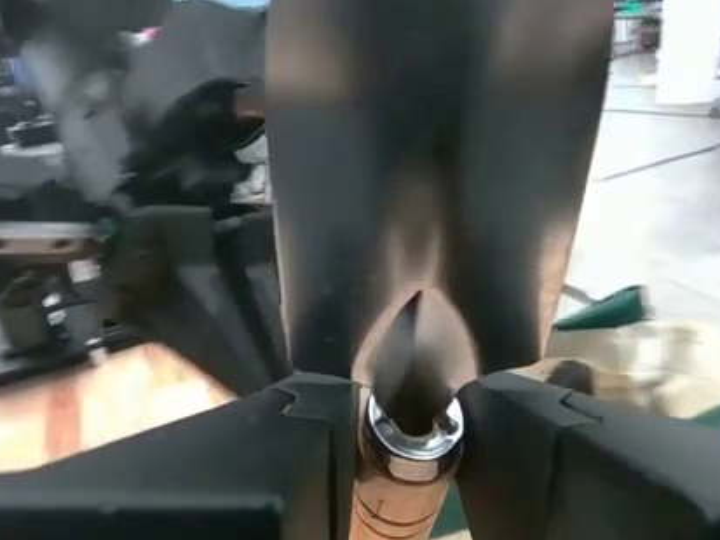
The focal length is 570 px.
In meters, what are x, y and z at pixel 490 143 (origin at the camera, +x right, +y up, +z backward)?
(0.017, 0.017, -0.075)

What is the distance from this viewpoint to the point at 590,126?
0.258 ft

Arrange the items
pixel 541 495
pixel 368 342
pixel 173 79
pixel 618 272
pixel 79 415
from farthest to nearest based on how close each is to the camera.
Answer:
pixel 618 272 > pixel 79 415 > pixel 173 79 > pixel 368 342 > pixel 541 495

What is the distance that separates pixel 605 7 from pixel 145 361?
21.43 inches

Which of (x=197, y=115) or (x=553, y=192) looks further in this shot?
(x=197, y=115)

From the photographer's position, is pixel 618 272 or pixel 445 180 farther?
pixel 618 272

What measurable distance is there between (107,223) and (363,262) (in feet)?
0.498

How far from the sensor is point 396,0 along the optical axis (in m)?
0.069

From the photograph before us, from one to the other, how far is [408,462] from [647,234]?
3.455m

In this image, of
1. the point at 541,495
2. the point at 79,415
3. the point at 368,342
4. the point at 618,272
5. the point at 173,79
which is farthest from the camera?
the point at 618,272

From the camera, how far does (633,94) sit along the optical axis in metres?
6.116

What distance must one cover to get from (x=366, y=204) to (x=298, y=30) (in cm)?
2.4

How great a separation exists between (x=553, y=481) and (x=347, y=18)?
6.0 cm

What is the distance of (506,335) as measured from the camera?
0.290 feet

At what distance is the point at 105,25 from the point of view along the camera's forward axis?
228 millimetres

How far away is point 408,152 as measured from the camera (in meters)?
0.075

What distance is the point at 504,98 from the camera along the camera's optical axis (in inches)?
2.89

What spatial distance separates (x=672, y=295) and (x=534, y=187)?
2.764 metres

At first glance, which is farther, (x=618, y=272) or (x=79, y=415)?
(x=618, y=272)

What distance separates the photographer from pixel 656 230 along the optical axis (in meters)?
3.191

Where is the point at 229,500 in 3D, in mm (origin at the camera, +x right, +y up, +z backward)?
(-9, -15, -37)

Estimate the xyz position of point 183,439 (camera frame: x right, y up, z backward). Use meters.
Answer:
(-0.017, -0.016, -0.053)

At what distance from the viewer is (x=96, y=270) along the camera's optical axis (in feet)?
0.674
